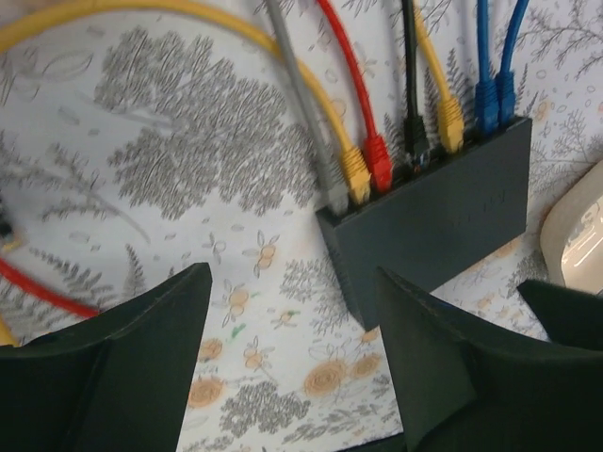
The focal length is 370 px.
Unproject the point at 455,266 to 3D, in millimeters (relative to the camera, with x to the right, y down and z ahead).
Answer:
(123, 28, 280)

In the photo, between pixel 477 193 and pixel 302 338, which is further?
pixel 302 338

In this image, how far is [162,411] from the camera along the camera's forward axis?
3.98 inches

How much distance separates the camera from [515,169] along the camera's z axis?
26.1 centimetres

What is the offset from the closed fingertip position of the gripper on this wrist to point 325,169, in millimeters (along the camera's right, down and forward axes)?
(19, -51, 59)

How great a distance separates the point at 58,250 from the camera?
18.3 centimetres

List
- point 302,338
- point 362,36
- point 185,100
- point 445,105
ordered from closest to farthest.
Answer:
point 185,100
point 362,36
point 445,105
point 302,338

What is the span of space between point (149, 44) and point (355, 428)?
377 millimetres

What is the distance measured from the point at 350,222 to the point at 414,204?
4.6 cm

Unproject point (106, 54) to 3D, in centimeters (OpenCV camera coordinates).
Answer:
(-8.0, -7.5, 15.7)

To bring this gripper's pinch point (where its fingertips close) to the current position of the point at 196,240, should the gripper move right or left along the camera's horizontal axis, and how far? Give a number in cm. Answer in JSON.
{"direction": "left", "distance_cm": 5.4}

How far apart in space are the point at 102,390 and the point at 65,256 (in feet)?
0.47

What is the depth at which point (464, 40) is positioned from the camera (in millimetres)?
226

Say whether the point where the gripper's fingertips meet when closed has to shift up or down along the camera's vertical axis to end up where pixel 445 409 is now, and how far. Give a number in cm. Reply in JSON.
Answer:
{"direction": "down", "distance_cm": 2.2}

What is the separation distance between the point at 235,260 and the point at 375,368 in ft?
0.63

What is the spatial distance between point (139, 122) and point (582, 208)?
0.34 metres

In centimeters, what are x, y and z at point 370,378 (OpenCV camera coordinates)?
(7.2, 13.9, 34.4)

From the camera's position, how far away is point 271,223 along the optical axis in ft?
0.74

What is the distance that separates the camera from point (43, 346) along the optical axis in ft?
0.23

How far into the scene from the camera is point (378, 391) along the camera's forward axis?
0.36 meters

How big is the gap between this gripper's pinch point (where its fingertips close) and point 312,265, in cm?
10.6

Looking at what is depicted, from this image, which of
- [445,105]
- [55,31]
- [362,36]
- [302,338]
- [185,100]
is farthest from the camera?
[302,338]

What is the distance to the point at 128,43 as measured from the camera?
0.520 feet

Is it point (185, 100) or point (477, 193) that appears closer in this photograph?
point (185, 100)

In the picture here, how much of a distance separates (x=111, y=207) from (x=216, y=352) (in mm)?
124

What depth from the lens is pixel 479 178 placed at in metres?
0.25

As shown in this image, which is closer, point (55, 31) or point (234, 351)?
point (55, 31)
